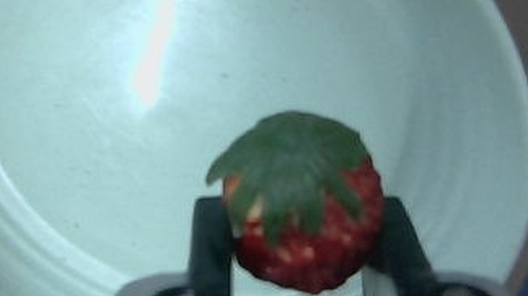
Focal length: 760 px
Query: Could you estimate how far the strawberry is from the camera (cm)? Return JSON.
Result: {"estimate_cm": 12.7}
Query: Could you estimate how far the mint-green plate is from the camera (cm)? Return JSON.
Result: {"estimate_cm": 22.8}
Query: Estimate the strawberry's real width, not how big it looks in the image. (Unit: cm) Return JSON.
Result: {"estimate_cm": 2.8}
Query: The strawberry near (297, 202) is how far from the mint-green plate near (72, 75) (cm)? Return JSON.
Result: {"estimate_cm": 11.9}
